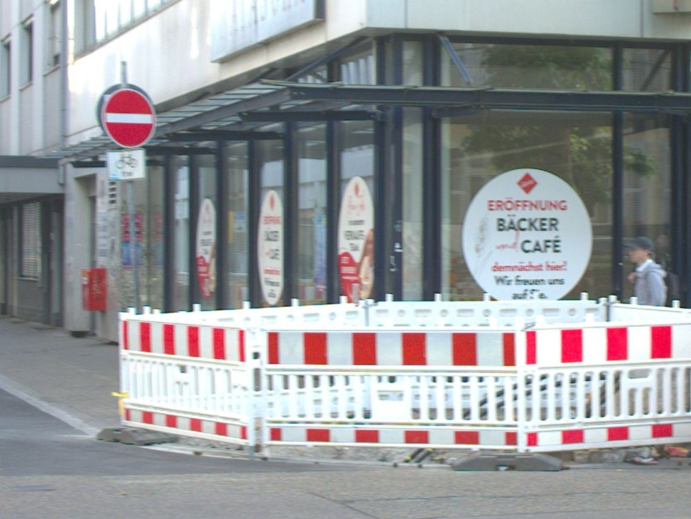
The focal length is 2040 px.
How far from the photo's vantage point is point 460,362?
15.4m

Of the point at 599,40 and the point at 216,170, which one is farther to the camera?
the point at 216,170

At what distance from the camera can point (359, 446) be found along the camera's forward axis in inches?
707

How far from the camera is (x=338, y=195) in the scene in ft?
79.3

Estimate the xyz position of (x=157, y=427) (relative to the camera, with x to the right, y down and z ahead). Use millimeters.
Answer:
(-1594, 1416, 17336)

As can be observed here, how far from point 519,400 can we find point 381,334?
111 inches

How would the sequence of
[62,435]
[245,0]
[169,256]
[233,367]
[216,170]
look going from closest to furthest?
1. [233,367]
2. [62,435]
3. [245,0]
4. [216,170]
5. [169,256]

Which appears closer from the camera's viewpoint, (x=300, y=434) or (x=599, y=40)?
(x=300, y=434)

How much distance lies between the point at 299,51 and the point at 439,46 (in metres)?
2.95

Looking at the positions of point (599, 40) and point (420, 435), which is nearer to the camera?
point (420, 435)

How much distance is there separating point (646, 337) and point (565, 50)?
8803 millimetres

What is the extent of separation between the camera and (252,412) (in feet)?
53.1

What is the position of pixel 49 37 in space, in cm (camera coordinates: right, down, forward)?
(-666, -497, 4617)

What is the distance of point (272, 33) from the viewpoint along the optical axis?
23637 millimetres

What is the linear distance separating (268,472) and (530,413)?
4.33 metres

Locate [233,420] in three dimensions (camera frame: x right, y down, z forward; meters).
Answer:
(-0.90, 1.28, 16.35)

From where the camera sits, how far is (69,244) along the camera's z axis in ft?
141

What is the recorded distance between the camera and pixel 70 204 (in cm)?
4194

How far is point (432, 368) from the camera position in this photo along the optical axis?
15497 mm

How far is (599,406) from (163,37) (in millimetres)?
14517

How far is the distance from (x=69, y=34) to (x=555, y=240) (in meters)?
23.5

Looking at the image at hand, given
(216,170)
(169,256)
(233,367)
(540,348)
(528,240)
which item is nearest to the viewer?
(540,348)

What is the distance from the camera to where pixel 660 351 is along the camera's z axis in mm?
15514
